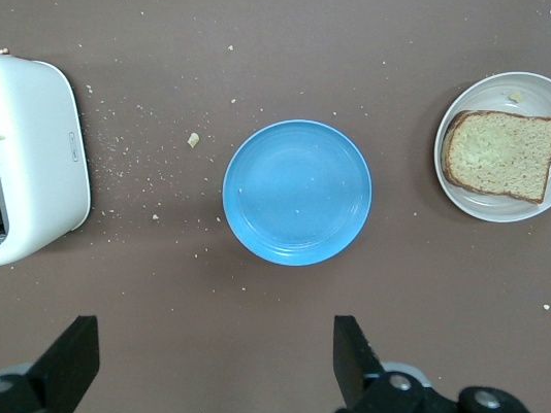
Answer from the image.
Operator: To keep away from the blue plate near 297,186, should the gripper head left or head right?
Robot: left
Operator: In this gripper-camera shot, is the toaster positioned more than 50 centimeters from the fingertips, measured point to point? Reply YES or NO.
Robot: NO
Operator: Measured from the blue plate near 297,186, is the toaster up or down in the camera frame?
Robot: up
